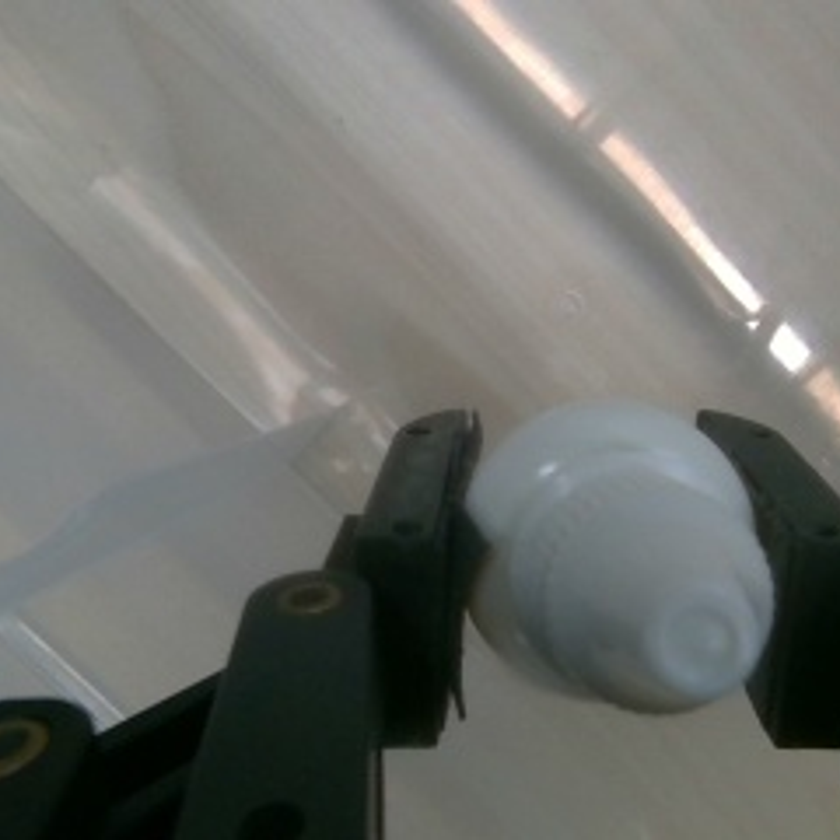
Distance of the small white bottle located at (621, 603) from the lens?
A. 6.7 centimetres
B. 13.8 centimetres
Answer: A.
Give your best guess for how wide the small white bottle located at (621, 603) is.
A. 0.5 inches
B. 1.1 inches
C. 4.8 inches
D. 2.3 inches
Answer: B.
